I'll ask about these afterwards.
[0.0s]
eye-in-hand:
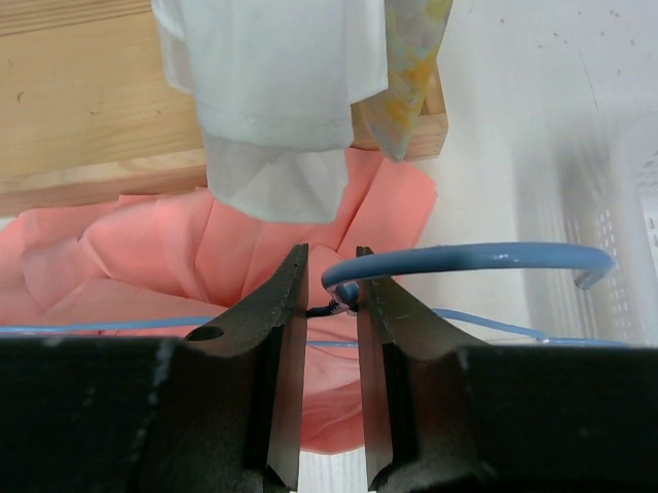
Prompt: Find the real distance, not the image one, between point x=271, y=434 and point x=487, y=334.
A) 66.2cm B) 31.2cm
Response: B)

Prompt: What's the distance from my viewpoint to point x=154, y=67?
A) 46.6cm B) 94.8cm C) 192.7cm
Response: A)

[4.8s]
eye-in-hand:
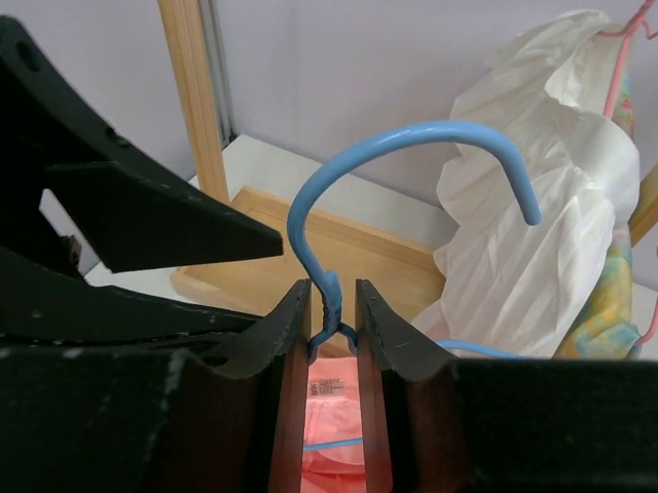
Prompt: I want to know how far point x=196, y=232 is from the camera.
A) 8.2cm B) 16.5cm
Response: B)

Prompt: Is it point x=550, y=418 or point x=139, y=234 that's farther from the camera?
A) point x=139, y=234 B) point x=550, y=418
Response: A)

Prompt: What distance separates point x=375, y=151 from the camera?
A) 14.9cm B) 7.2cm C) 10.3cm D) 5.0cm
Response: C)

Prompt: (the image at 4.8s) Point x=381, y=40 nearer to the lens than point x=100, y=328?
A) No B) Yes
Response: A)

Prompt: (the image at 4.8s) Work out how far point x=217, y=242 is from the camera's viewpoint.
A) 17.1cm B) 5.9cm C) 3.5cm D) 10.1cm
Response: A)

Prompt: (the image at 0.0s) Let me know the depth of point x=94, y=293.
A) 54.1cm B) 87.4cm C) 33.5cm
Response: C)

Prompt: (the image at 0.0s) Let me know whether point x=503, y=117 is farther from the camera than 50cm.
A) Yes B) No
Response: B)

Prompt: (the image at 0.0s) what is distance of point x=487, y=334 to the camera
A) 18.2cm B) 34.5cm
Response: B)

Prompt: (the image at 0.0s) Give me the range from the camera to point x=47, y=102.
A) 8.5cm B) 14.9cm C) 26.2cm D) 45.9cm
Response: D)

